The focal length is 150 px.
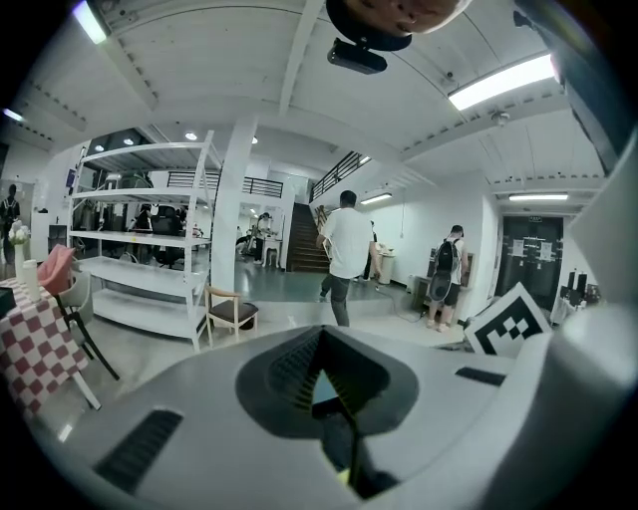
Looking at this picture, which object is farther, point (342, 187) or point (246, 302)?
point (342, 187)

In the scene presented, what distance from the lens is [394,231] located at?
371.2cm

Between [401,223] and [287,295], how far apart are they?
3.206 m

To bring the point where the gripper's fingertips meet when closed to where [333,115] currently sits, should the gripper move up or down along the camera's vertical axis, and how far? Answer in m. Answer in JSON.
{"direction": "up", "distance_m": 1.908}

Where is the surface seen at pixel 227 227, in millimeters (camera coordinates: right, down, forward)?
(-1015, -289, 1485)

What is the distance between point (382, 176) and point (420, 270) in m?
2.208

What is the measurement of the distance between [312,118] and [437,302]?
3.288 metres

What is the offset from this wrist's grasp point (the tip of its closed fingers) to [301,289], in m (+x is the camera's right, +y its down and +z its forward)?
(-0.317, 0.538, 2.324)

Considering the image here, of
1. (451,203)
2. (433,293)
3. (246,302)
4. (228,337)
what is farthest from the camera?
(451,203)

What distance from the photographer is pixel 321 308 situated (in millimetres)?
2043

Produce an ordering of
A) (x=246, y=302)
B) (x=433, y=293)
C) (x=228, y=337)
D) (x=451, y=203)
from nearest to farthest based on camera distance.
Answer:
(x=228, y=337) < (x=246, y=302) < (x=433, y=293) < (x=451, y=203)

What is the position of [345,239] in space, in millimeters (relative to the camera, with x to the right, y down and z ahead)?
(262, -148, 1537)

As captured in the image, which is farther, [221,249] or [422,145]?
[422,145]

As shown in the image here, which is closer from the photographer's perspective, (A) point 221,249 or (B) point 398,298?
(A) point 221,249

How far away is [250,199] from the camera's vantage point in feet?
19.575

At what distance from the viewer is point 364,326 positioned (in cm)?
200.3

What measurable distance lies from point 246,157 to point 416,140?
7.781ft

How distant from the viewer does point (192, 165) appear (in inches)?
48.59

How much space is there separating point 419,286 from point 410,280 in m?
0.248

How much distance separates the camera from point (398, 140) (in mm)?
1832

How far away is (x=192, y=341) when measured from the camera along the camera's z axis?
100.9 cm

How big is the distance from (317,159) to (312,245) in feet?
12.877

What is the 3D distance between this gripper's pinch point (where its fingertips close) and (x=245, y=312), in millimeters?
1435

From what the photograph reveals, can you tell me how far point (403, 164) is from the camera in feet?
6.934

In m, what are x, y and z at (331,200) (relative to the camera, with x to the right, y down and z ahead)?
(0.377, -1.786, 4.856)

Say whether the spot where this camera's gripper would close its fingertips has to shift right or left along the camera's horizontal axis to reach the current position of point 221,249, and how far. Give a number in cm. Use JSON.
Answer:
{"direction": "left", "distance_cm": 109.0}

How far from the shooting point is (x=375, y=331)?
6.206 ft
